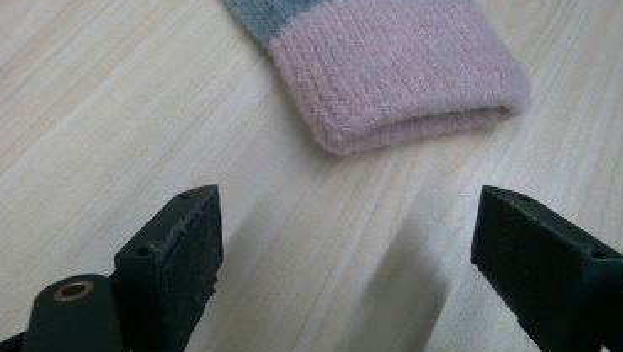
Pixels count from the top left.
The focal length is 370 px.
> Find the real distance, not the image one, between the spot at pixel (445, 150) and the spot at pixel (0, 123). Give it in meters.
It's about 0.152 meters.
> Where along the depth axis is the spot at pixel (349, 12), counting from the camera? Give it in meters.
Somewhere near 0.137 meters.
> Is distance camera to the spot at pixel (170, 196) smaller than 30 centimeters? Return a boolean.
True
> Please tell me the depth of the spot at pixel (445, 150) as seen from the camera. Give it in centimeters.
13.2 centimeters.
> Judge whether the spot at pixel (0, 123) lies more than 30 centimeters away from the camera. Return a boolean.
False
